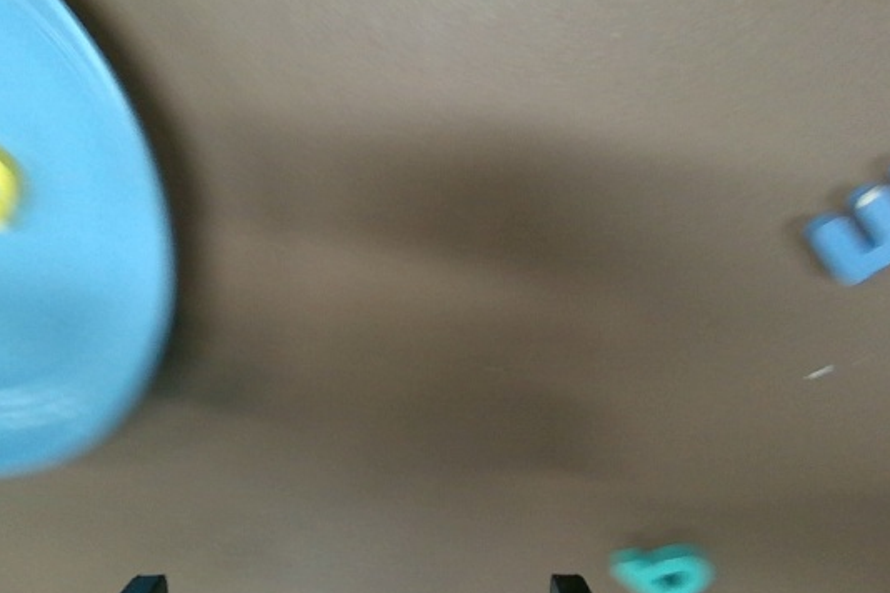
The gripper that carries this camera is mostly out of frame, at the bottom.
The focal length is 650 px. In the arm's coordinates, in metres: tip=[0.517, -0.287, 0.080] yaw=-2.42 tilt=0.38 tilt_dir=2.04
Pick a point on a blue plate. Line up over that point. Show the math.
Blue plate: pixel (14, 342)
Where the gripper would land: (396, 409)
Gap right in the picture ≈ -0.140 m
Gap up in the picture ≈ 0.029 m
Picture right, in the arm's axes = (cos(yaw), sin(yaw)) = (cos(-2.42), sin(-2.42)) = (-0.751, -0.661)
Picture up, in the arm's axes = (-sin(yaw), cos(yaw)) = (0.661, -0.751)
Move = gap right × picture right + gap up × picture up = -0.140 × (-0.751, -0.661) + 0.029 × (0.661, -0.751) = (0.124, 0.071) m
New position = tip + move = (0.517, -0.287) + (0.124, 0.071) = (0.641, -0.216) m
Length of the move = √(0.124² + 0.071²) = 0.143 m
Lined up already (within 0.02 m)? 0.143 ≥ 0.02, so no
